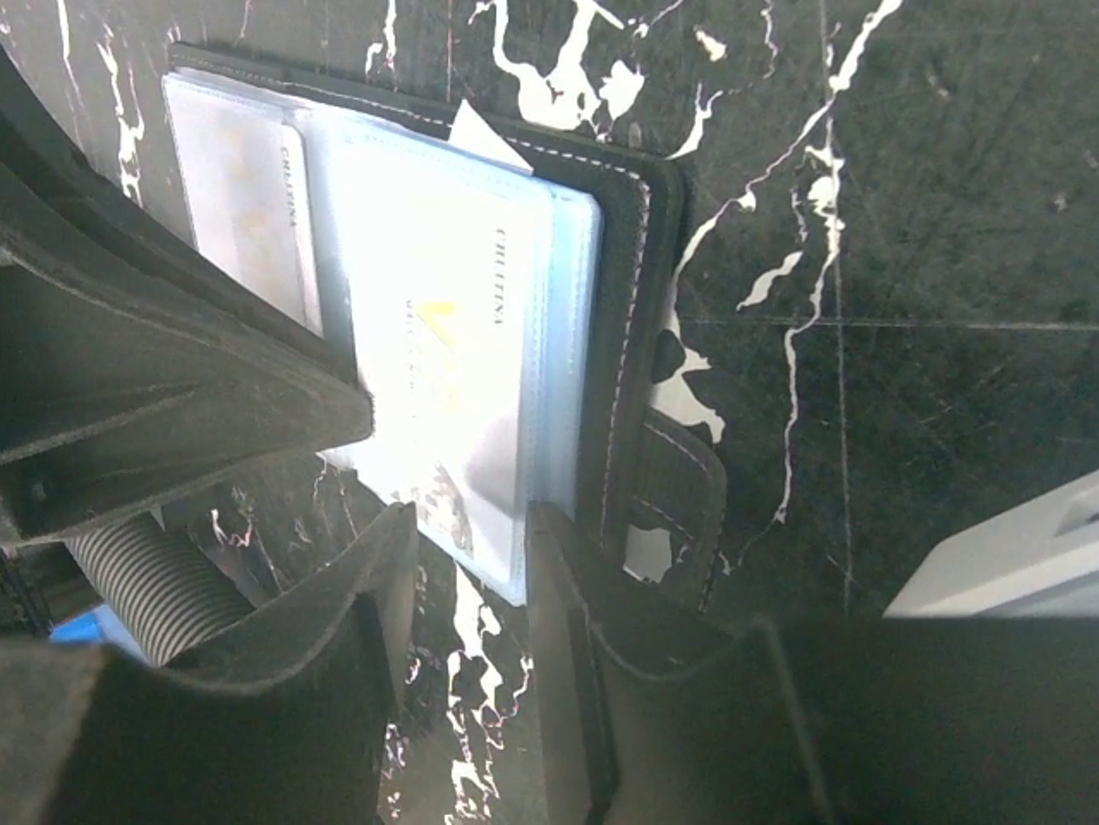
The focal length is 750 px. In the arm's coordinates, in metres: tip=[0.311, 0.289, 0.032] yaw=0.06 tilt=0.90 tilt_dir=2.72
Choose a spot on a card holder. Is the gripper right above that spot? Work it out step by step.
Card holder: pixel (637, 442)
Spot straight below the gripper: (504, 497)
Offset right in the image ≈ 0.025 m
Offset up in the image ≈ 0.021 m
Image right, in the arm's axes = (cos(yaw), sin(yaw)) = (cos(0.06), sin(0.06)) = (0.998, 0.060)
Image up, in the arm's axes = (-sin(yaw), cos(yaw)) = (-0.060, 0.998)
Move = offset right * image right + offset up * image up = 0.025 * (0.998, 0.060) + 0.021 * (-0.060, 0.998) = (0.024, 0.022) m
Target = tip + move = (0.311, 0.289) + (0.024, 0.022) = (0.335, 0.311) m
Distance to move = sqrt(0.024^2 + 0.022^2) = 0.033 m
Lined up (within 0.02 m)? 0.033 >= 0.02, so no
